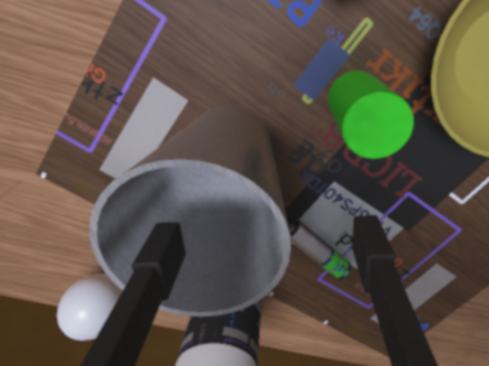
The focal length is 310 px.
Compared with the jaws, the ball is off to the left.
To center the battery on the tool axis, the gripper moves 1.4 in right and 3.8 in down.
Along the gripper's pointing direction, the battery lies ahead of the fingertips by 3.8 in.
